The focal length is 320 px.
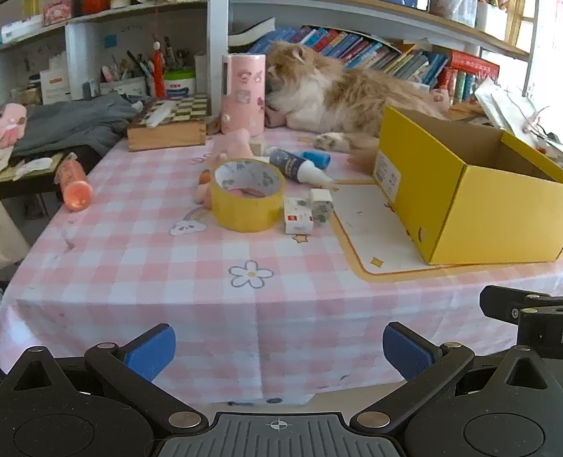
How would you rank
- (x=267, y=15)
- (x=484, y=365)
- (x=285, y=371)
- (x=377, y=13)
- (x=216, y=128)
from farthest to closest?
1. (x=267, y=15)
2. (x=377, y=13)
3. (x=216, y=128)
4. (x=285, y=371)
5. (x=484, y=365)

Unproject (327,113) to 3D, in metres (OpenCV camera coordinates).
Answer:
(0.092, -0.231, 0.613)

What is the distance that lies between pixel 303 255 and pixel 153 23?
93.6cm

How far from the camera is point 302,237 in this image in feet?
1.123

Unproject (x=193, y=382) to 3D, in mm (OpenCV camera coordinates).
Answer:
(-100, 174, 328)

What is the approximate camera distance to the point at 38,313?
24.6 cm

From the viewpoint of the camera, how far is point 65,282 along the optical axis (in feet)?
0.862

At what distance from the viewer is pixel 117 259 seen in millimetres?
297

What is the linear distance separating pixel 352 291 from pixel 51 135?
0.622 m

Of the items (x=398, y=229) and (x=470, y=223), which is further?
(x=398, y=229)

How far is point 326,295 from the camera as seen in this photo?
0.274 metres

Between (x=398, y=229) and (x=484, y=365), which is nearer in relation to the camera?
(x=484, y=365)

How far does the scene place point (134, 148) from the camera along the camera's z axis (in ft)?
1.744

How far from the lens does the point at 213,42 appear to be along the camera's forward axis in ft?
2.079

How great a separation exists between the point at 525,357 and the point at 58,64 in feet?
3.560

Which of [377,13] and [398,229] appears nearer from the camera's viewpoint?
[398,229]

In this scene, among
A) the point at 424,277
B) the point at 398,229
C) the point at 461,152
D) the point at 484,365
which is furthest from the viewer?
the point at 461,152

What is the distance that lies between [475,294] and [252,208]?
0.840 feet

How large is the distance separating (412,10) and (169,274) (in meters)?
0.821

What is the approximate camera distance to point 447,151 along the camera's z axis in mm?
275

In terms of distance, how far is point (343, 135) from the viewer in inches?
22.25

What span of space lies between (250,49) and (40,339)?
0.763m

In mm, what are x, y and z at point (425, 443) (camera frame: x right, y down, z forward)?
(28, 41, 47)
